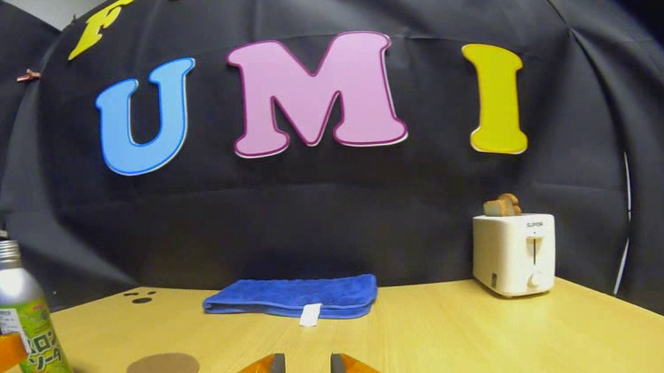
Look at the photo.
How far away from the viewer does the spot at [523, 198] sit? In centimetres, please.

Somewhere near 60.9 cm.

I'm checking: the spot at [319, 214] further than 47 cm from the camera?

yep

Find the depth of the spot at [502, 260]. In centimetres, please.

Approximately 45.6 cm.

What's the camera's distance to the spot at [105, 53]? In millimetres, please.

It's roughly 600 mm from the lens.

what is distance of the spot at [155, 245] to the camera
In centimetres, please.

I'd estimate 65.3 cm.

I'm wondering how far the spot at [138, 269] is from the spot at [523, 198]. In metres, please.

They're about 1.077 m apart.

